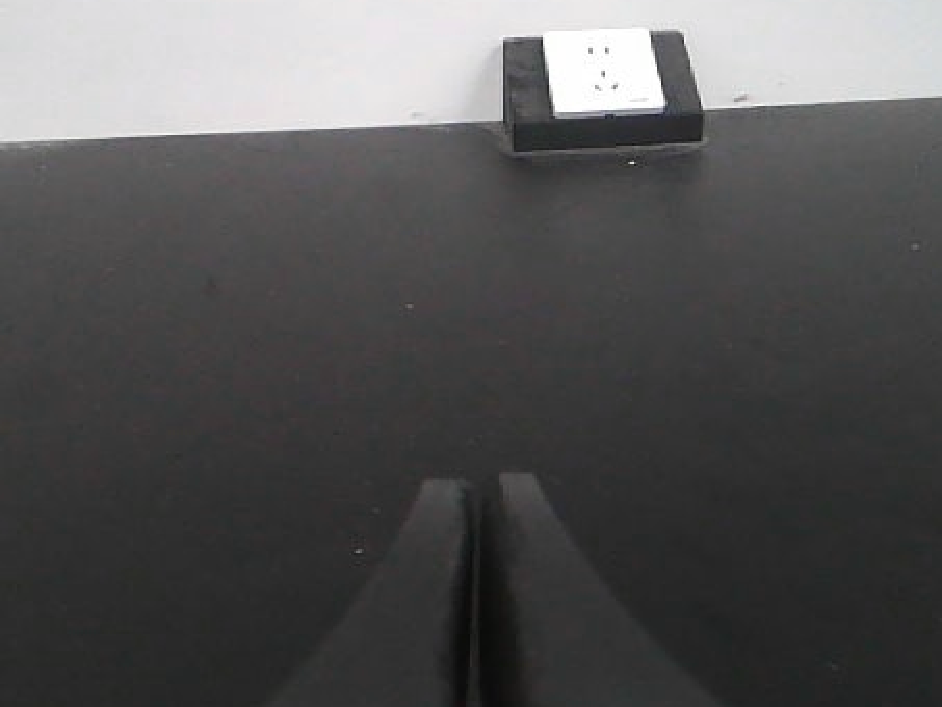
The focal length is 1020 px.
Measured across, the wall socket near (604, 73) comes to 8.8 centimetres.
